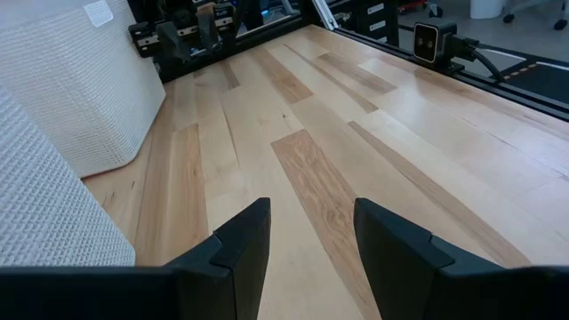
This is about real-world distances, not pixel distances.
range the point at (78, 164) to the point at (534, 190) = 52.5 centimetres
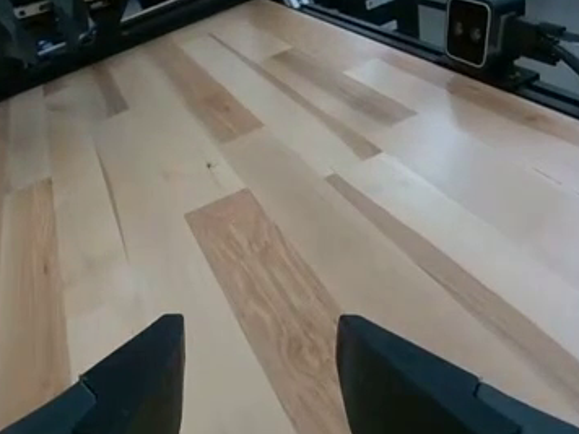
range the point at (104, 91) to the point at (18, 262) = 28.3 centimetres
